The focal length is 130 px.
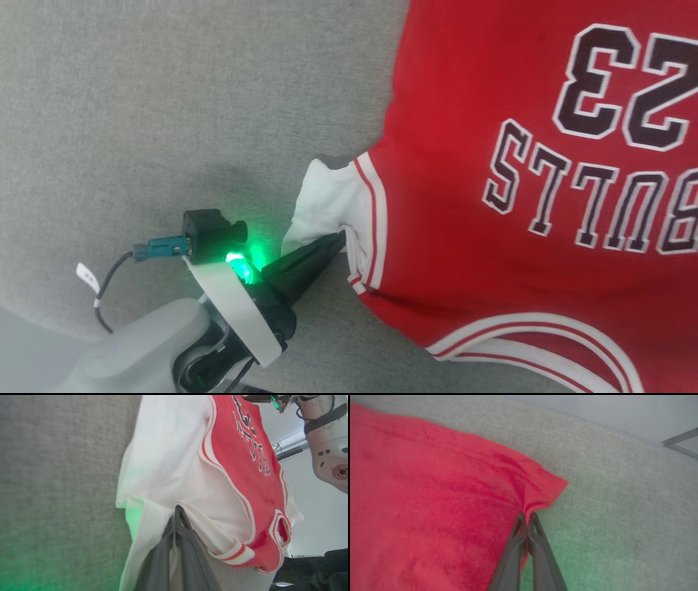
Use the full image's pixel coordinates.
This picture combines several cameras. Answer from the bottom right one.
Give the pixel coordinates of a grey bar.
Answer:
[679,440]

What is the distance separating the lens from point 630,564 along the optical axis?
13.8 centimetres

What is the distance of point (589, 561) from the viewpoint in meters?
0.130

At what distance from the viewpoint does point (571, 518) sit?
0.465 ft

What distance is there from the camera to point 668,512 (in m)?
0.153

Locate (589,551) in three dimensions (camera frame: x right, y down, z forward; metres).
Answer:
(0.066, 0.060, 0.132)

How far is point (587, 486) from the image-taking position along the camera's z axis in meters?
0.151

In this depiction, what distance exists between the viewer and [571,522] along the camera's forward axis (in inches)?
5.53

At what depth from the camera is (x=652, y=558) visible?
0.466 feet

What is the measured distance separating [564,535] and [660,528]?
11.9 cm

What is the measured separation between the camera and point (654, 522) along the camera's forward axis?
0.147 metres

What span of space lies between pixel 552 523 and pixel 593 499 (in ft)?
0.180

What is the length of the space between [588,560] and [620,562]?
1.50 inches

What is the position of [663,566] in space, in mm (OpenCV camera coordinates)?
(161, 86, 143)

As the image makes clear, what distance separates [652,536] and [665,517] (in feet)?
0.107
